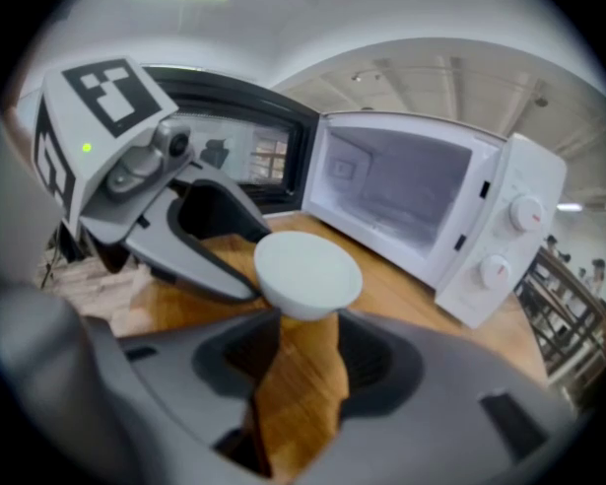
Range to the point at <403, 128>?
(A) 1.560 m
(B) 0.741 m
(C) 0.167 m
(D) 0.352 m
C
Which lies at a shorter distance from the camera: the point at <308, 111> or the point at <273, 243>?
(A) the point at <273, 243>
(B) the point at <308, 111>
A
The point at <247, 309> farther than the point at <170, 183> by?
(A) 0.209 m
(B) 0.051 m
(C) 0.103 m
B
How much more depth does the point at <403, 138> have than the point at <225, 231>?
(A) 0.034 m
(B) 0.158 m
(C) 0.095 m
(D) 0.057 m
A
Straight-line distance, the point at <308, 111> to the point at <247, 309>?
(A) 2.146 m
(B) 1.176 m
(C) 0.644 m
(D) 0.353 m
D
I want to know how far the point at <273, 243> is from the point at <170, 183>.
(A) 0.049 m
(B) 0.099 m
B
